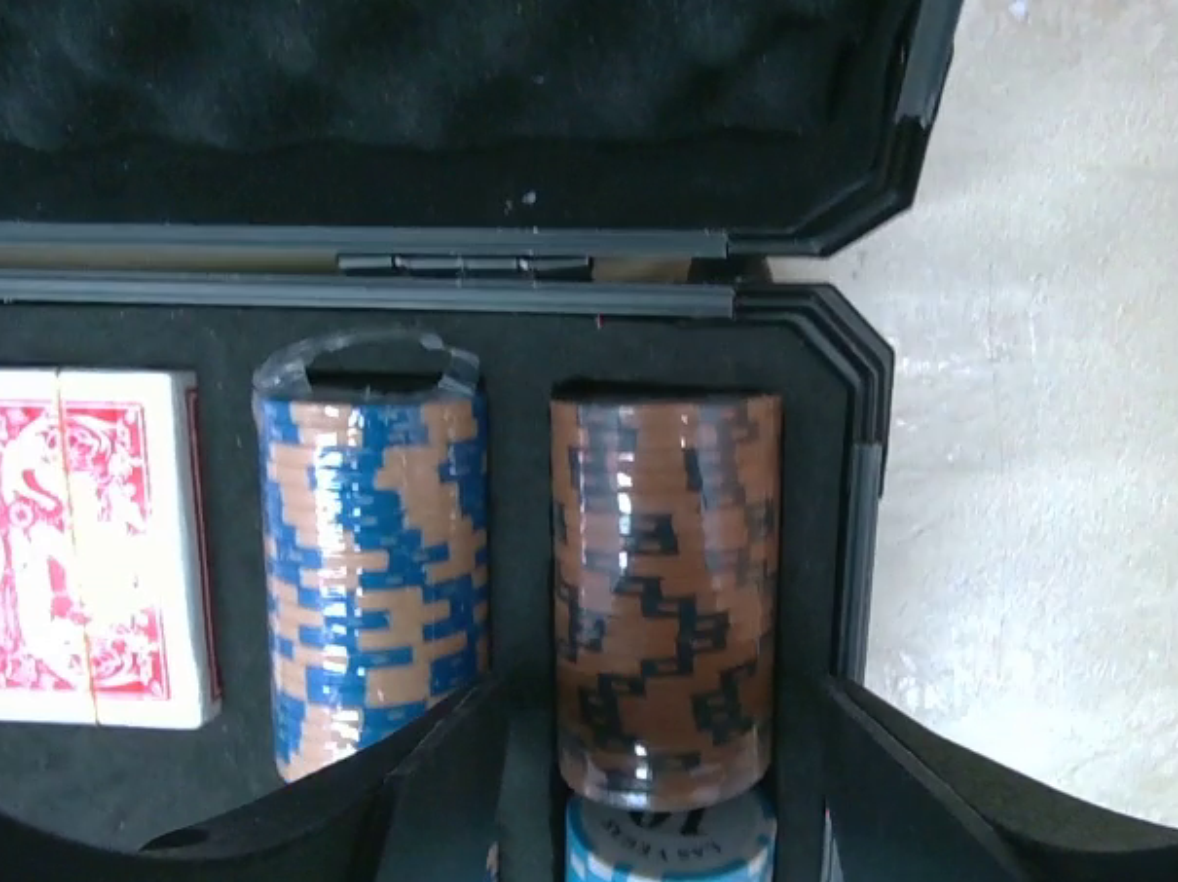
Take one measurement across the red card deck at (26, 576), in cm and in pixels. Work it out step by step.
Real size ≈ 6.5 cm
Opposite edges: (26, 370), (26, 719)
Size in the image = 719 - 370 = 349 px
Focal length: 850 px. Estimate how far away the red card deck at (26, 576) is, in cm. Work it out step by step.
Depth = focal length × real size / size in the image = 850 × 6.5 / 349 = 15.8 cm
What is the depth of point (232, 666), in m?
0.16
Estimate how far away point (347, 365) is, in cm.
14.5
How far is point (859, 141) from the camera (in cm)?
12.4
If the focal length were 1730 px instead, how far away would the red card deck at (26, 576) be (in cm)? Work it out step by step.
Depth = focal length × real size / size in the image = 1730 × 6.5 / 349 = 32.2 cm
